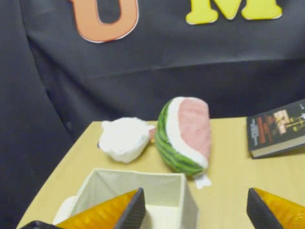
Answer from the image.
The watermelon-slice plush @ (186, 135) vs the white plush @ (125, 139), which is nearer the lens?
Comparing the watermelon-slice plush @ (186, 135) and the white plush @ (125, 139), the smaller distance from the camera belongs to the watermelon-slice plush.
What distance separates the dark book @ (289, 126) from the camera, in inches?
The dark book @ (289, 126) lies at roughly 18.6 in from the camera.
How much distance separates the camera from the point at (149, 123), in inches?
The point at (149, 123) has a depth from the camera of 31.3 in.
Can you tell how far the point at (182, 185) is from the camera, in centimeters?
The range from the camera to the point at (182, 185) is 31.8 cm.
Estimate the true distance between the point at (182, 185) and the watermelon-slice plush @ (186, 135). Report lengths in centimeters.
Going straight from the point at (182, 185) to the watermelon-slice plush @ (186, 135) covers 20.2 cm.
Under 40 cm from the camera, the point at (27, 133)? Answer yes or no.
No
